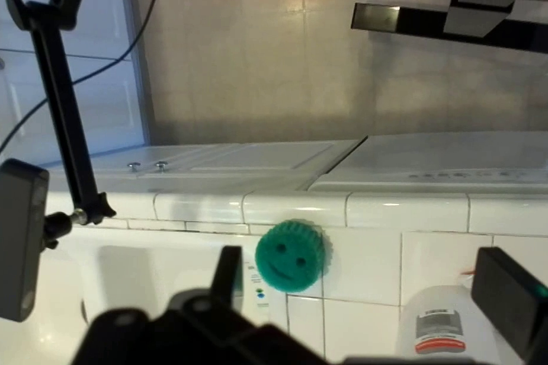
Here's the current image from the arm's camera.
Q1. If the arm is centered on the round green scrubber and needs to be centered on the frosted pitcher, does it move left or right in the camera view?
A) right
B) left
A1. A) right

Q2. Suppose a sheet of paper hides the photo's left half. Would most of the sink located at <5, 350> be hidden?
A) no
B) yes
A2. B) yes

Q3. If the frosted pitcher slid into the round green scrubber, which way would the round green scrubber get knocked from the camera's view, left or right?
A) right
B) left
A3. B) left

